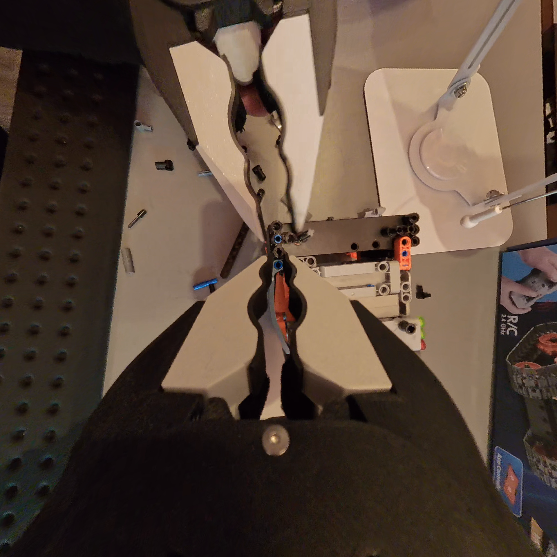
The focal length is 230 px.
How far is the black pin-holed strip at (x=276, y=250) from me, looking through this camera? That's 155 millimetres.
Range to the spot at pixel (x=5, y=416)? Looks like 193 millimetres.
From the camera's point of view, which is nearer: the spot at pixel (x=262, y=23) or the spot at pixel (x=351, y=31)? That would be the spot at pixel (x=262, y=23).
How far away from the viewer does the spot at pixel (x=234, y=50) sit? Close to 126 millimetres.
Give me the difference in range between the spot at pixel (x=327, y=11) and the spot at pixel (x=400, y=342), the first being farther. 31 millimetres behind.
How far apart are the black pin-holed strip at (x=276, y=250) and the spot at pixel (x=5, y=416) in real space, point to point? The distance is about 264 millimetres.
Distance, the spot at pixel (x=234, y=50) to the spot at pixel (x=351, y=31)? Looks like 262 millimetres.
